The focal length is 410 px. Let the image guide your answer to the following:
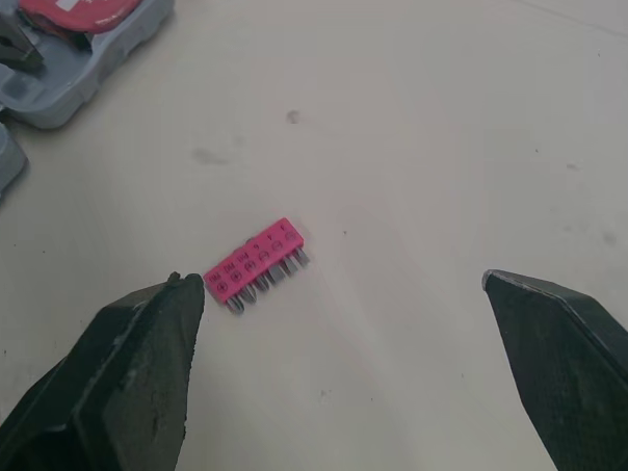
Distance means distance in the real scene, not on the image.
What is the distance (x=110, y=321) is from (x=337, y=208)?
0.14 metres

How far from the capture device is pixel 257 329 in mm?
176

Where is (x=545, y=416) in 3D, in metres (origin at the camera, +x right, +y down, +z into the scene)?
(0.043, 0.034, 0.074)

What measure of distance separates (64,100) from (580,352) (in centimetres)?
23.2

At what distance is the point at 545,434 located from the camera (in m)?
0.07

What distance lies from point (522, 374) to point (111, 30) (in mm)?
244

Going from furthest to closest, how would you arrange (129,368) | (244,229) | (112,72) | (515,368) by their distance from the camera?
1. (112,72)
2. (244,229)
3. (515,368)
4. (129,368)

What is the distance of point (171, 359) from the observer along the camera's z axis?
7.6 cm

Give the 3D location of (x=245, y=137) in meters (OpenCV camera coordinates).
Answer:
(-0.035, -0.051, 0.214)

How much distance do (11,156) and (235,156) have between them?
102 mm

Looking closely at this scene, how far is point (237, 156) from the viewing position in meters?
0.21

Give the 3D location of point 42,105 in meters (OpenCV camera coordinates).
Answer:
(-0.133, -0.064, 0.201)

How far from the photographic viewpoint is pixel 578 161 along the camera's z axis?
0.21m

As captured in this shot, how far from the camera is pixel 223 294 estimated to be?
17.7 cm

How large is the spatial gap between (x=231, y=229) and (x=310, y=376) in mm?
76

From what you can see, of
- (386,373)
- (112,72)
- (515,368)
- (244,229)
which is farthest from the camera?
(112,72)

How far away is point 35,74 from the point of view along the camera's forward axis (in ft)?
0.70

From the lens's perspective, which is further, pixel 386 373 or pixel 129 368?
pixel 386 373

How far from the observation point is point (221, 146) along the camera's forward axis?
212mm

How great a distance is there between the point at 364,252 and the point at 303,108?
0.09 metres

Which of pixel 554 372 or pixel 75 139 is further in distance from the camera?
pixel 75 139

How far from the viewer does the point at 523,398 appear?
0.271 feet

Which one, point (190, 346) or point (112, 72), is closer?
point (190, 346)
